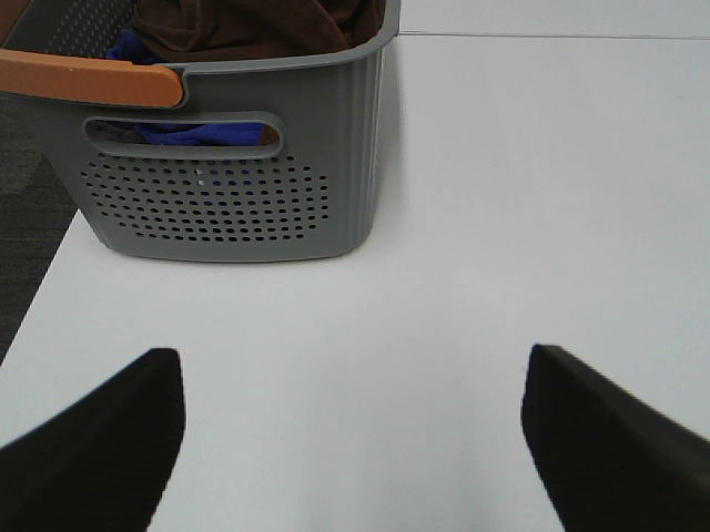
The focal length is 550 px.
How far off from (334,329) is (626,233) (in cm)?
26.7

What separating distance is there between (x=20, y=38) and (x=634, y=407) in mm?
430

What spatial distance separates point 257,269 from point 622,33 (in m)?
0.556

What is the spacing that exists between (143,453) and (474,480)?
0.291m

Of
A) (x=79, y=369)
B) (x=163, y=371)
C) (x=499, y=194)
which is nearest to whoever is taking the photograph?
(x=163, y=371)

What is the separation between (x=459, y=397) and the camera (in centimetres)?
37.9

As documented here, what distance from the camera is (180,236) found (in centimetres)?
42.3

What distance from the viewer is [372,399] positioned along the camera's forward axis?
38.0cm

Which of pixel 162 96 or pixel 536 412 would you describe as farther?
pixel 162 96

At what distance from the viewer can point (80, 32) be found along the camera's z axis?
464 millimetres

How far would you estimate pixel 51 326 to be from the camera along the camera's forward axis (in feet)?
1.386

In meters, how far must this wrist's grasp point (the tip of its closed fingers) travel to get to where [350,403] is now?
0.269

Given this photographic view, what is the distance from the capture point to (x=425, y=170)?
0.534 meters

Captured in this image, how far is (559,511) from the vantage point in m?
0.106

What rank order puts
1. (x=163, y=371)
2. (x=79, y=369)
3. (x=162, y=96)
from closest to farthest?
(x=163, y=371) → (x=162, y=96) → (x=79, y=369)

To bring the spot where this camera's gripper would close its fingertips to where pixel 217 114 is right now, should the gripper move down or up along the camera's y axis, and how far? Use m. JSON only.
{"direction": "up", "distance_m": 0.107}

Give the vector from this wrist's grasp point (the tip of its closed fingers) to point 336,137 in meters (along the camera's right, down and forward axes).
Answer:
(-0.010, -0.098, 0.230)

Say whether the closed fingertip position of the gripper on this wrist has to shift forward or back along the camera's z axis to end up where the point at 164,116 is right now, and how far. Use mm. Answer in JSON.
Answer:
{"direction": "forward", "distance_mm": 203}

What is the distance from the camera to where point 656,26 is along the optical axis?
0.702 metres

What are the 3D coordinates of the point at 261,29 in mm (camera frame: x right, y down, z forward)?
(-83, -193, 499)

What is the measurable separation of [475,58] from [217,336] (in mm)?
458

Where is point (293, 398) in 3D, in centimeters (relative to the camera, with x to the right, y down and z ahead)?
(-4.1, 10.9, 38.1)

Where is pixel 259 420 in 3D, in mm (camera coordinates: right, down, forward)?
(-63, 121, 371)

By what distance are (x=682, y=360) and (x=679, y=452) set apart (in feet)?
1.230

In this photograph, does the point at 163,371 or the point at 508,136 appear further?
the point at 508,136

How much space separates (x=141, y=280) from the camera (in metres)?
0.450
